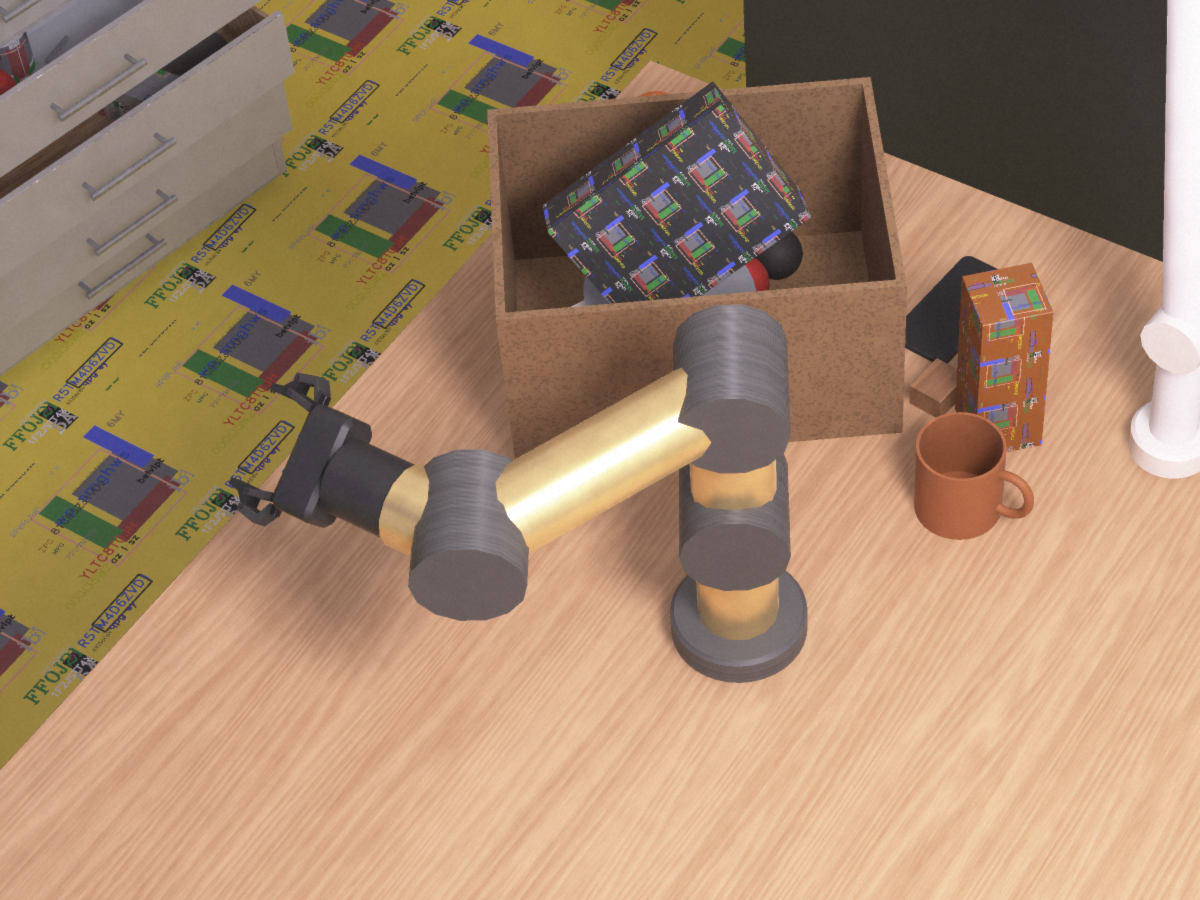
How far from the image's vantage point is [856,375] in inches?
108.87

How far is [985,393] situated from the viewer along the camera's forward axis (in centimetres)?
273.2

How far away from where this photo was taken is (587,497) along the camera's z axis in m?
2.361

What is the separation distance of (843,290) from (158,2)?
1.598 meters

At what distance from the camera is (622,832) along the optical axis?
8.363 feet

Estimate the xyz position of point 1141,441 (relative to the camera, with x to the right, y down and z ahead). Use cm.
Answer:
(54.3, -0.9, 276.4)

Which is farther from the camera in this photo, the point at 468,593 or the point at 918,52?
the point at 918,52

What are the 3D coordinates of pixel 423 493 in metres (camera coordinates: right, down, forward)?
(-0.151, 0.037, 2.363)

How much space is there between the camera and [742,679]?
2.640 metres

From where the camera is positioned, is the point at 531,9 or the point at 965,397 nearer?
the point at 965,397

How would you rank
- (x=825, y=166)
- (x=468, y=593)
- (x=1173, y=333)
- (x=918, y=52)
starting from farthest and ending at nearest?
(x=918, y=52)
(x=825, y=166)
(x=1173, y=333)
(x=468, y=593)

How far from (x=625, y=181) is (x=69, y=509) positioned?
1.617 meters

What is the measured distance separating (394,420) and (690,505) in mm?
487

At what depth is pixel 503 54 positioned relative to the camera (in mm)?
4621

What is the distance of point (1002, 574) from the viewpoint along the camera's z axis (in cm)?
271.2

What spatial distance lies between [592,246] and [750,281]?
0.210 m

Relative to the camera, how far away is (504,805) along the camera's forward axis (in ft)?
8.453
